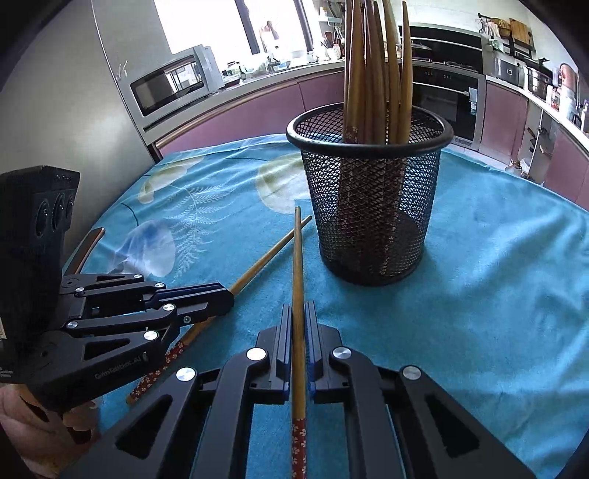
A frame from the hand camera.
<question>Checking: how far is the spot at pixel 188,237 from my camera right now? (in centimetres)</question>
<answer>Roughly 22.9 centimetres from the viewpoint.</answer>
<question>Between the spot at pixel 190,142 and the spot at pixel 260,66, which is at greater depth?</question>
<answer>The spot at pixel 260,66.</answer>
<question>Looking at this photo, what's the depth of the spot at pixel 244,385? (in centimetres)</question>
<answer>The spot at pixel 244,385 sits about 6.3 centimetres away.</answer>
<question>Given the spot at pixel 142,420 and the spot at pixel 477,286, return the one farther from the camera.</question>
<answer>The farther one is the spot at pixel 477,286.</answer>
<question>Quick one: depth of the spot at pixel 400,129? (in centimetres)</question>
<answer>Somewhere near 11.2 centimetres.</answer>
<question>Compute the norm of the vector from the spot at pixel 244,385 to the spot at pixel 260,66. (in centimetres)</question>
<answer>Best guess: 165.8 centimetres.</answer>
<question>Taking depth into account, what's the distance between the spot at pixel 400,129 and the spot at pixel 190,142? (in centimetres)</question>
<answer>Approximately 73.7 centimetres.</answer>
